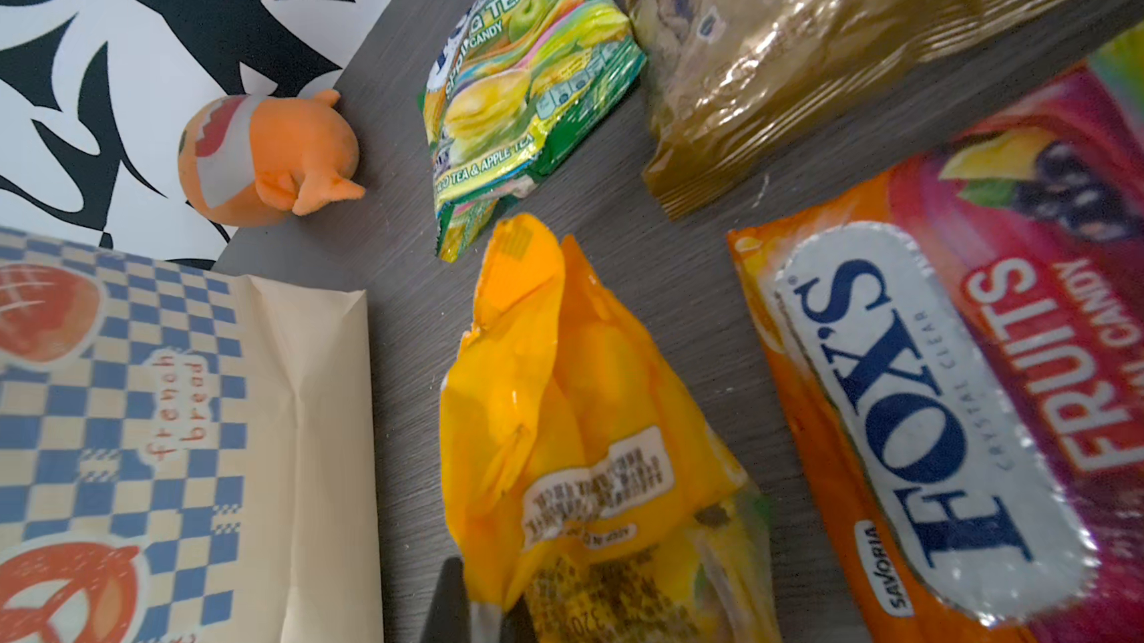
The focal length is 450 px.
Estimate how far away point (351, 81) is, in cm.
41.1
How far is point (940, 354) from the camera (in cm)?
11.4
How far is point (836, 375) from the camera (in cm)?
13.2
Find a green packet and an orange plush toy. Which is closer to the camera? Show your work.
Green packet: pixel (541, 60), depth: about 22.1 cm
Orange plush toy: pixel (269, 155), depth: about 34.8 cm
Depths: 22.1 < 34.8
Closer: green packet
